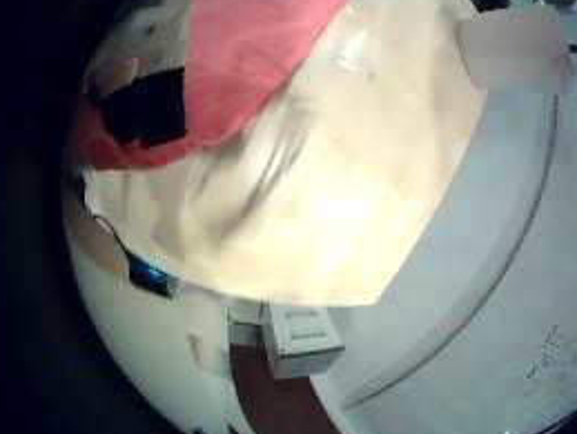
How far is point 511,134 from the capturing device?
19.9cm

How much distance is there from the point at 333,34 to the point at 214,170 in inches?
7.67

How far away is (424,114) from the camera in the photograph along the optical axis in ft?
0.508

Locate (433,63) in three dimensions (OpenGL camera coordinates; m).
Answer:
(0.188, 0.230, -0.113)

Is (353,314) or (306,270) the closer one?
(306,270)

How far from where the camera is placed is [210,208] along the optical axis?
0.200 metres

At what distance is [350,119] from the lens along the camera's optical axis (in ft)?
0.529

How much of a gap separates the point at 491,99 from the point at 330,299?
1.146 m

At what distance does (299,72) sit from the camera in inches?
5.40

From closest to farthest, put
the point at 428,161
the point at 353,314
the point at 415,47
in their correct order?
the point at 415,47, the point at 428,161, the point at 353,314

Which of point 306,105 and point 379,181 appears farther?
point 379,181

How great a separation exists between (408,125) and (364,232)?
176 millimetres

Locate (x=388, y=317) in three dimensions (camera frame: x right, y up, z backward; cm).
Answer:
(46.0, -56.0, -71.9)

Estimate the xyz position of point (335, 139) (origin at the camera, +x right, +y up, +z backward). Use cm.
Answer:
(4.8, 8.8, -17.2)

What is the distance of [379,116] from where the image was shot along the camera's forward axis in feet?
0.523

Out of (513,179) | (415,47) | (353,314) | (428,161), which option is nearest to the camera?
(415,47)

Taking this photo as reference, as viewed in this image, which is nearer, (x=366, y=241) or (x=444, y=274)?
(x=366, y=241)

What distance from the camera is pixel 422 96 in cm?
14.2

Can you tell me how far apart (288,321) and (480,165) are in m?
1.349

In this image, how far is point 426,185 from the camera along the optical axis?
21.3cm

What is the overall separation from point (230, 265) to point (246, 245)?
0.137 feet

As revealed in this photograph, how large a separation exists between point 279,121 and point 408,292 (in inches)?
34.69

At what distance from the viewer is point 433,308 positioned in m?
0.505
